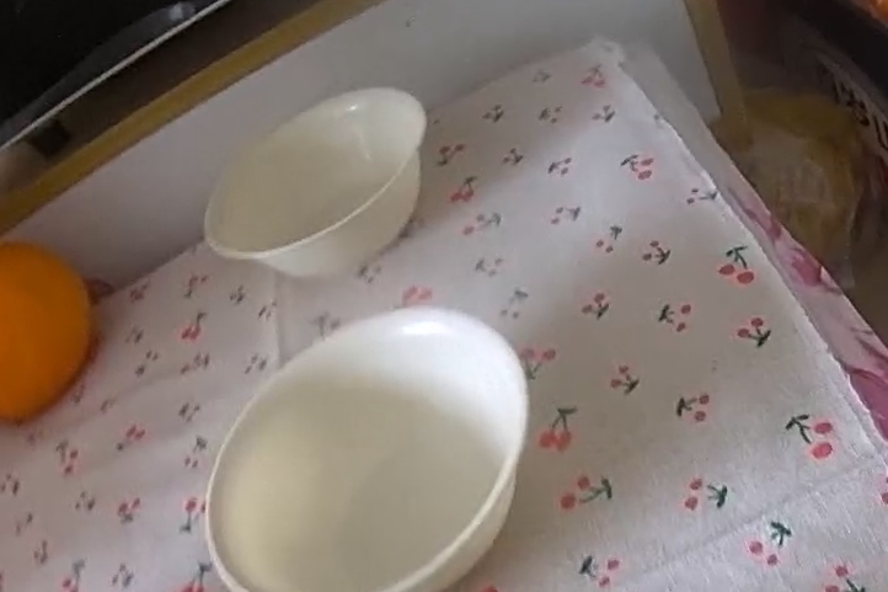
left or right: which way does the cherry-print cloth at (709, 463) go to reach the shallow white bowl at (326, 190)?
Options: left | right
Answer: left
does moving the shallow white bowl at (326, 190) to the cherry-print cloth at (709, 463) mean bringing it closer to the camera or farther from the camera?
Options: closer | farther
Answer: closer
Is the shallow white bowl at (326, 190) too wide to fit in the gripper, which opens to 18 centimetres?
Options: No | Yes
Answer: No
Within the camera frame, is the cherry-print cloth at (709, 463) situated up or down from the shallow white bowl at (326, 190)?
Options: down | up
Answer: down
